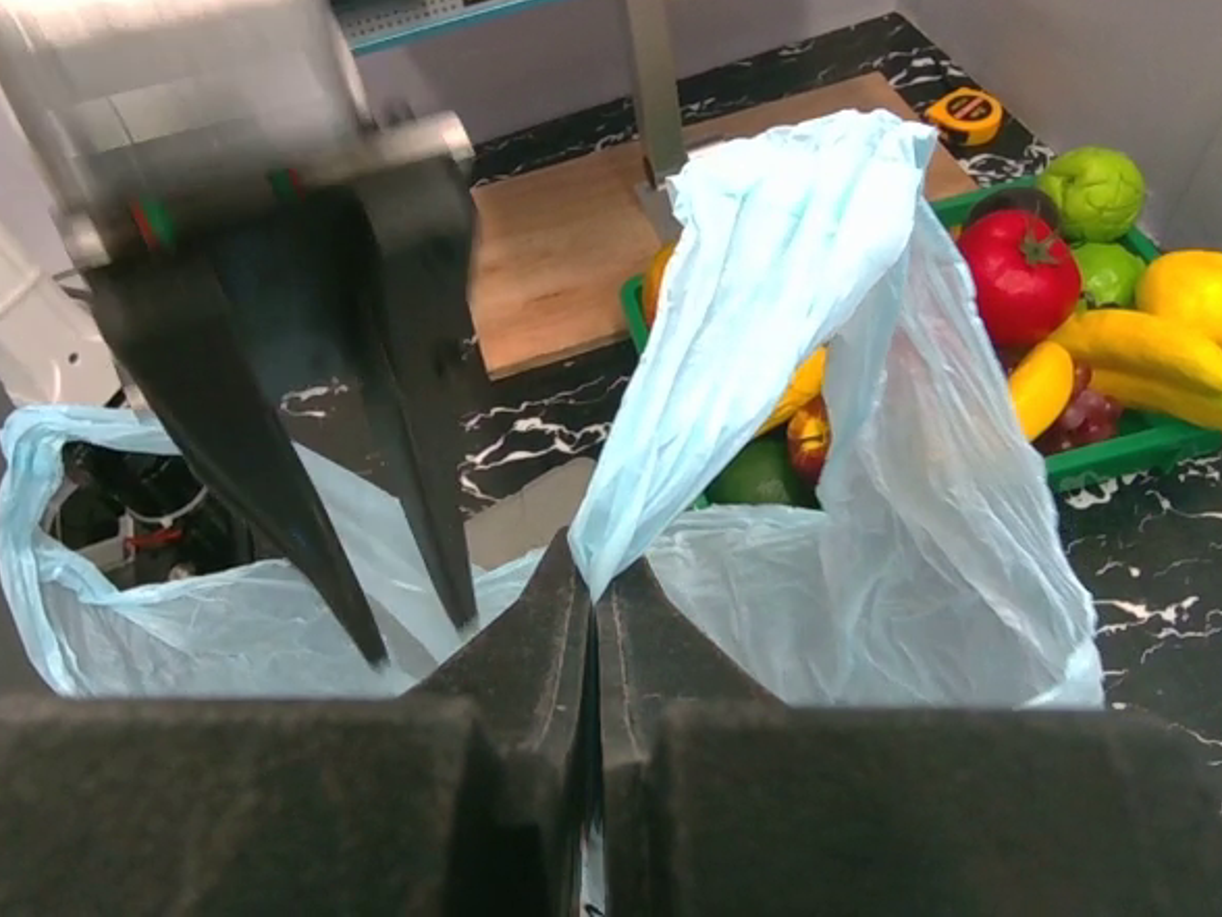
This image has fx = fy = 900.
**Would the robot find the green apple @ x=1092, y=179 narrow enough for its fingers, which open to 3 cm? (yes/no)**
No

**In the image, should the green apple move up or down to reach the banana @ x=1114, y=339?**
Down

